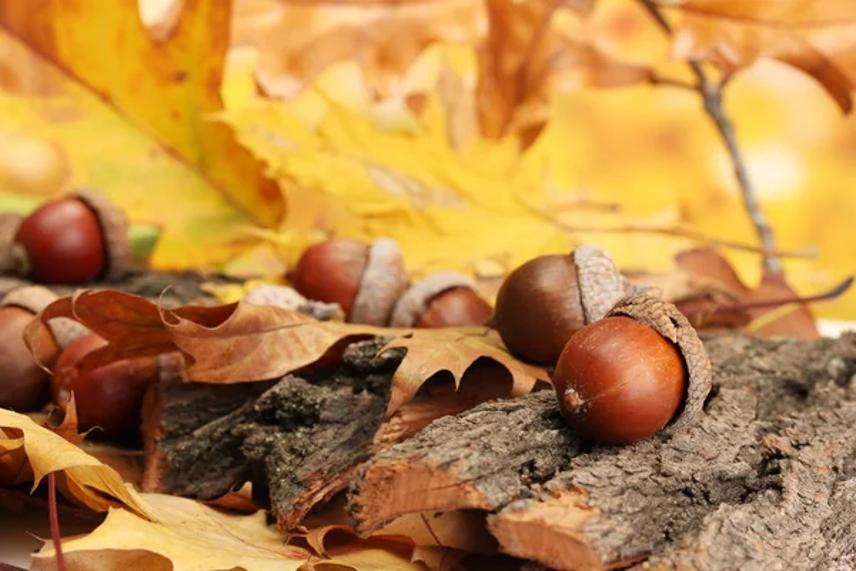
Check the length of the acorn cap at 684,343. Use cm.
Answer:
2 centimetres.
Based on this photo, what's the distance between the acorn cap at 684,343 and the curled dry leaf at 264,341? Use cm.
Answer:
About 7 centimetres.
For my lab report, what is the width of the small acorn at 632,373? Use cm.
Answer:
Best guess: 2 centimetres.
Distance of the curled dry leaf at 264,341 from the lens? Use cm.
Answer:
Looks like 23 centimetres.
